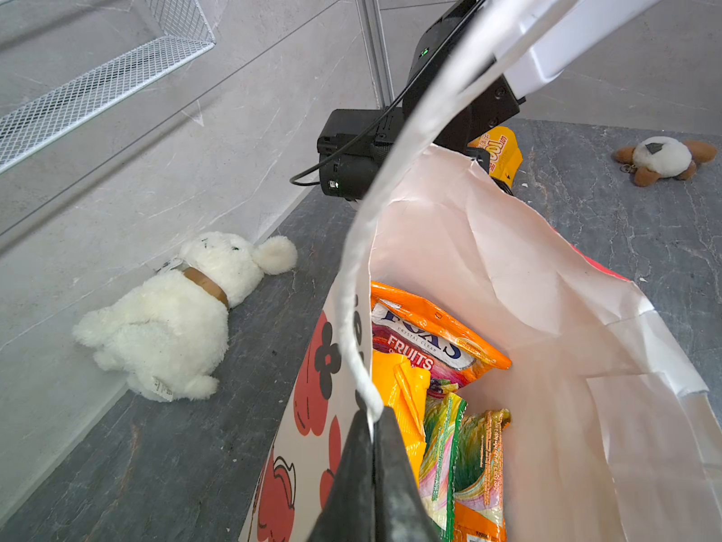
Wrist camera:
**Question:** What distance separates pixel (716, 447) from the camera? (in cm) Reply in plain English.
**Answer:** The distance between the camera and pixel (716, 447) comes out to 14.1 cm.

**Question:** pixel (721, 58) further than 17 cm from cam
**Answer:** Yep

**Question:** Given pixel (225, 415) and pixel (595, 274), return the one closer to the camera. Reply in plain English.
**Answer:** Of pixel (595, 274) and pixel (225, 415), the one nearer the lens is pixel (595, 274).

